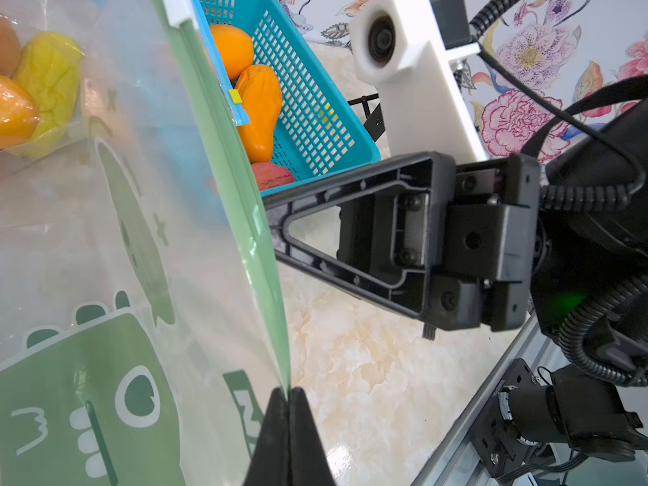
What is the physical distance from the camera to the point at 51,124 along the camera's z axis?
216 mm

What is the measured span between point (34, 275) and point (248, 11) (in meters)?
0.44

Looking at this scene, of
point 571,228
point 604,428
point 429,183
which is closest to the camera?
point 429,183

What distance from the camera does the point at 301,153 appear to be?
453 millimetres

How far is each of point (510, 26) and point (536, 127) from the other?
19.2 centimetres

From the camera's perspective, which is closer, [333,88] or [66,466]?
[66,466]

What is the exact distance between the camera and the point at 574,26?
55.6 centimetres

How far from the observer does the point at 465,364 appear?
0.47 metres

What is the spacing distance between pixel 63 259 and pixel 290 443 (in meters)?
0.28

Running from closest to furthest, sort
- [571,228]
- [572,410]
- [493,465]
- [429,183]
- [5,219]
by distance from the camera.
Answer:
[429,183] → [571,228] → [5,219] → [572,410] → [493,465]

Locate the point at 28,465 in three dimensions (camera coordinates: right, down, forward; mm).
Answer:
(-203, 143, 176)

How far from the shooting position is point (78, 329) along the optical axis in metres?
0.22

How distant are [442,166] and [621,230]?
3.19 inches

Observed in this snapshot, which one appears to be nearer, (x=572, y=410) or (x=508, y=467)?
(x=572, y=410)

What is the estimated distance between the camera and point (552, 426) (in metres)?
0.38

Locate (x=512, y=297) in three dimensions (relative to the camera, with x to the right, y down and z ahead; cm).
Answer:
(6.8, 1.9, 11.6)

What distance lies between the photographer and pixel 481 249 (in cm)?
11.7

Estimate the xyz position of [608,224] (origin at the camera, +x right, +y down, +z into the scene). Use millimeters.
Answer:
(120, -7, 140)

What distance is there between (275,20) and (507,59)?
478mm

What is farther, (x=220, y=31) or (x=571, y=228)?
(x=220, y=31)

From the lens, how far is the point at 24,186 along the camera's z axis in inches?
9.45

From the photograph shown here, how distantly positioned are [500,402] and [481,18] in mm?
460

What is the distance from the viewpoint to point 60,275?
0.750 ft
